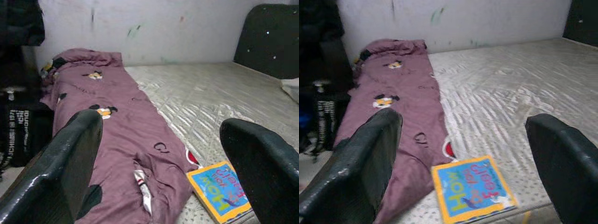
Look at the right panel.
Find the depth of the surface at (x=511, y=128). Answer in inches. 27.4 in.
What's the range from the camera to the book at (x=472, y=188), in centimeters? 49.5 cm.
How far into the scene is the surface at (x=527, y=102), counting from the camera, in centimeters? 84.0 cm.
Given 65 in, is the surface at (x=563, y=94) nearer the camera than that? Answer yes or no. Yes.
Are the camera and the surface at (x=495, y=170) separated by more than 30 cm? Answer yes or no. Yes.
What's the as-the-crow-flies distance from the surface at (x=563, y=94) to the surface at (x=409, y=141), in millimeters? 733 mm.
